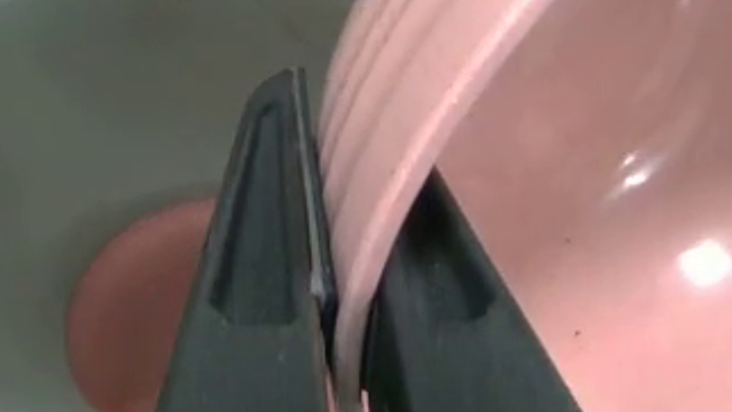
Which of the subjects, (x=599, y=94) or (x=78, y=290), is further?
(x=78, y=290)

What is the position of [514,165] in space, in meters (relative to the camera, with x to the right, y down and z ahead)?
(0.030, -0.009, 0.158)

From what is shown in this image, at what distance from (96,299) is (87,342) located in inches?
0.96

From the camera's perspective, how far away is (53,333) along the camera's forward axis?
1.190 ft

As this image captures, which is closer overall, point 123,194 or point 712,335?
point 712,335

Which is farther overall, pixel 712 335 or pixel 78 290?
pixel 78 290

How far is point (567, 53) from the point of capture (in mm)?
152

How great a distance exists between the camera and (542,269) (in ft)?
0.55

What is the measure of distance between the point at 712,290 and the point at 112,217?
1.106 ft

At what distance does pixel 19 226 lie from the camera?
0.41 meters

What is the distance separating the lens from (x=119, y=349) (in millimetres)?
358

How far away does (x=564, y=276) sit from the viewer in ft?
0.56

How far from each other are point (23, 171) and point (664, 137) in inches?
14.93

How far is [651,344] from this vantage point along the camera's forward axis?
0.17m

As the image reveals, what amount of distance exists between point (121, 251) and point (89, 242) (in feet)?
0.09

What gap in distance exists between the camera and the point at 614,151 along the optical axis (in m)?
0.17

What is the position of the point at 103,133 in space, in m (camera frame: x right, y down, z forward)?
(-0.175, -0.048, 0.478)

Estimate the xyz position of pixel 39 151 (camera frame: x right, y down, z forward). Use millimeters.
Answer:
(-207, -34, 450)

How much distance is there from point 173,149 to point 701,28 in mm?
377

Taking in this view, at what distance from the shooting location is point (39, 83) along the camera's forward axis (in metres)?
0.50
